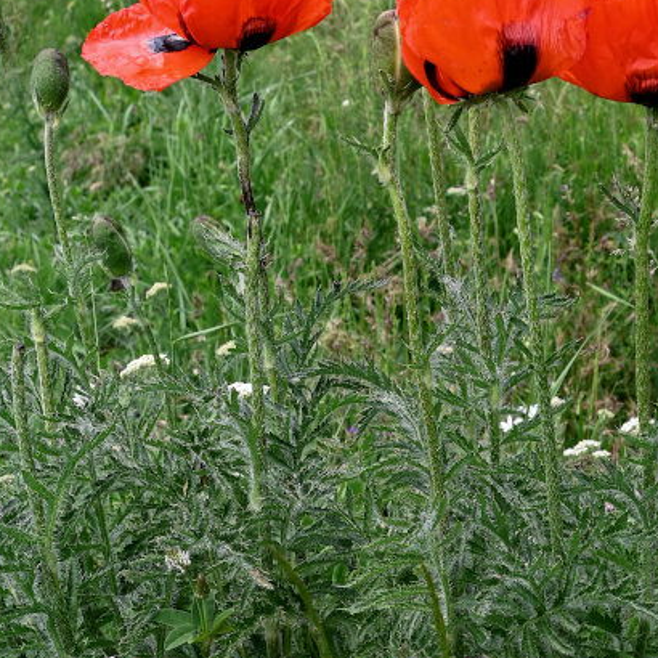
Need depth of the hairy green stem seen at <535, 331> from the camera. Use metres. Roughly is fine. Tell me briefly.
Roughly 1.11 m.
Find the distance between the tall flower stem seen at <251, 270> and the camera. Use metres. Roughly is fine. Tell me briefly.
1.14 m from the camera.
